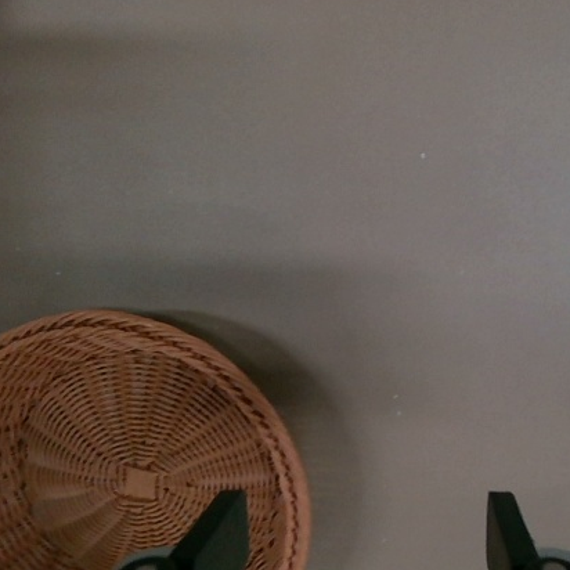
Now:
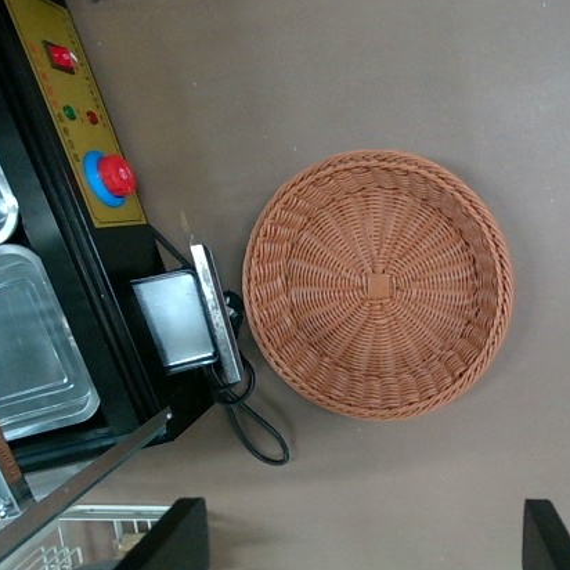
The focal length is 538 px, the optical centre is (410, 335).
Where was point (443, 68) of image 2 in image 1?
[272, 211]
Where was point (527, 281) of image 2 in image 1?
[352, 510]
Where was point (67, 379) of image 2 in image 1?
out of view
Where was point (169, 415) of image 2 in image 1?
out of view
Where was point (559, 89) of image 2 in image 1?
[428, 271]
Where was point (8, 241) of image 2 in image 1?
out of view
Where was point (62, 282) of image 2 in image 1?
out of view
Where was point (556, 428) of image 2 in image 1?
out of view
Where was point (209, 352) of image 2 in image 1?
out of view
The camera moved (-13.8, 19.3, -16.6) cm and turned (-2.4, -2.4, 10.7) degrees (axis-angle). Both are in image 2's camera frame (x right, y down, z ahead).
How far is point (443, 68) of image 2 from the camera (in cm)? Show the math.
Same point in image 1: (272, 211)
Lens distortion: small
Without the rotation = (272, 211) rotated by (2.4, 2.4, -10.7) degrees = (272, 214)
Shift in x = 272 - 443 = -171 px
Pixels from centre = 272 - 410 = -138 px
Depth = (focal length * move right - pixels from centre * move ahead) / shift = (538 * (-13.8) - (-138) * (-16.6)) / (-171) = (-7424.4 - 2290.8) / (-171) = -9715.2 / (-171) = 56.8 cm
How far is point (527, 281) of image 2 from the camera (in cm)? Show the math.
Same point in image 1: (352, 510)
Lens distortion: small
Without the rotation = (352, 510) rotated by (2.4, 2.4, -10.7) degrees = (406, 491)
Shift in y = 491 - 281 = 210 px
Pixels from centre = 491 - 335 = 156 px
Depth = (focal length * move down - pixels from centre * move ahead) / shift = (538 * 19.3 - 156 * (-16.6)) / 210 = (10383.4 - (-2589.6)) / 210 = 12973 / 210 = 61.8 cm
